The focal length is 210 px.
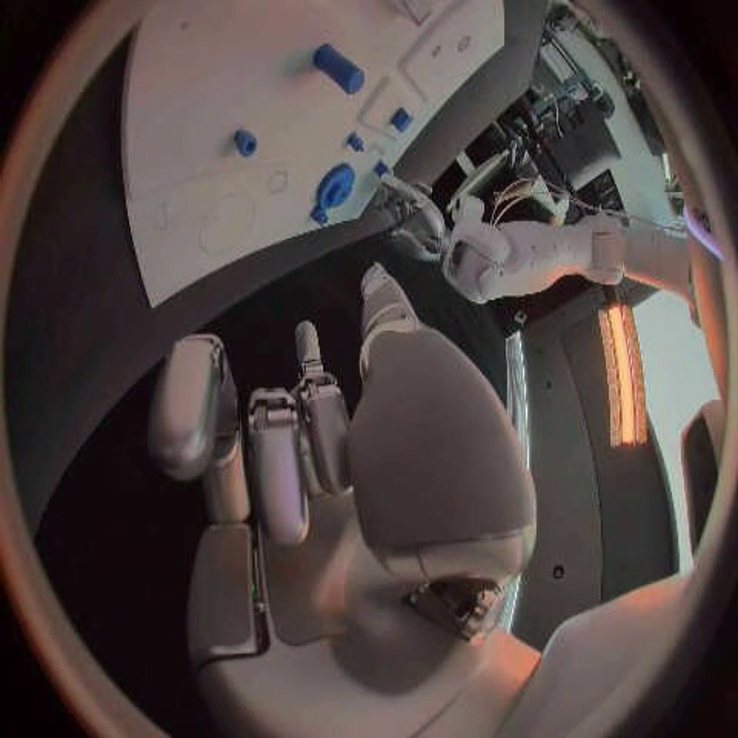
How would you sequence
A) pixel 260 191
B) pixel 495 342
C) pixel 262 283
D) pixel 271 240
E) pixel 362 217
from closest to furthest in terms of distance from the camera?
pixel 260 191 < pixel 271 240 < pixel 262 283 < pixel 362 217 < pixel 495 342

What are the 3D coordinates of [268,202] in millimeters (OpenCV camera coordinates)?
(-97, -137, 177)

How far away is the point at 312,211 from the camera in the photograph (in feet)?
0.832

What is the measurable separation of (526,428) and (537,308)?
1.493 meters

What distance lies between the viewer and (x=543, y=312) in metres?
2.164

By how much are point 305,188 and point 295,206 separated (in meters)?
0.024

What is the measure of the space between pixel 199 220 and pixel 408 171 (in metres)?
0.412

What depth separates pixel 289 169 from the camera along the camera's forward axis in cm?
16.2

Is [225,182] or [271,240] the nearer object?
[225,182]

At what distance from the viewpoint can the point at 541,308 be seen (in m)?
2.155

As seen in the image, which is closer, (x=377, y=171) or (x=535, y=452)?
(x=377, y=171)

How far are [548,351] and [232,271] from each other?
9.180 feet

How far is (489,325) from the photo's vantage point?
2210 millimetres

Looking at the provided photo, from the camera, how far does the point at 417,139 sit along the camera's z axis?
271 mm

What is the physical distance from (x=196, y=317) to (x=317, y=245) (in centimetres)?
24.3

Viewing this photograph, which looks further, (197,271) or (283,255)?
(283,255)

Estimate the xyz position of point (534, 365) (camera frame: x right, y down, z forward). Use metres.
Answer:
(1.969, -0.026, 1.917)

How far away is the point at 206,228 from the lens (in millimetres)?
136

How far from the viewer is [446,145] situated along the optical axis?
0.356 metres

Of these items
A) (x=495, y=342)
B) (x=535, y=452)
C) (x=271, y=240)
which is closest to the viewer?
(x=271, y=240)

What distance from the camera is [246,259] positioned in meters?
0.235

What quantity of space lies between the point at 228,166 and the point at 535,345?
295.6cm

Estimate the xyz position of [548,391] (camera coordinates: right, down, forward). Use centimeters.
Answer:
(184.3, 18.6, 158.4)
